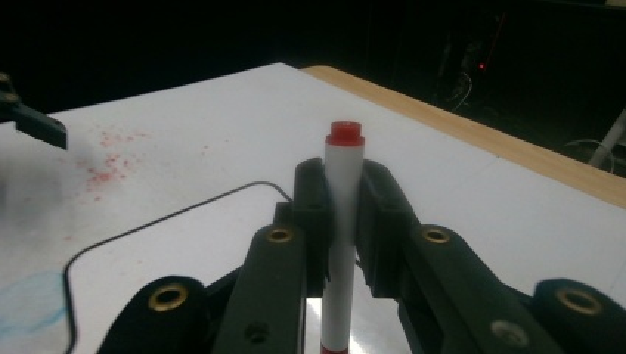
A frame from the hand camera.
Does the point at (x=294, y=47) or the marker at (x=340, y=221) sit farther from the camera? point at (x=294, y=47)
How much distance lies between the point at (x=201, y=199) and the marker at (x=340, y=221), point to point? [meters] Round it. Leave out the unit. 0.20
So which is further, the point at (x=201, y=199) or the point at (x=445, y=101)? point at (x=445, y=101)
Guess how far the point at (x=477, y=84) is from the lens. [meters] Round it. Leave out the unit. 1.75
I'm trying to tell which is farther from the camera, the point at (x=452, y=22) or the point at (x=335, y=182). point at (x=452, y=22)
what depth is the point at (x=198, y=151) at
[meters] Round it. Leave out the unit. 0.33
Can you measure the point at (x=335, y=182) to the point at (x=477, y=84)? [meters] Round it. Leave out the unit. 1.96
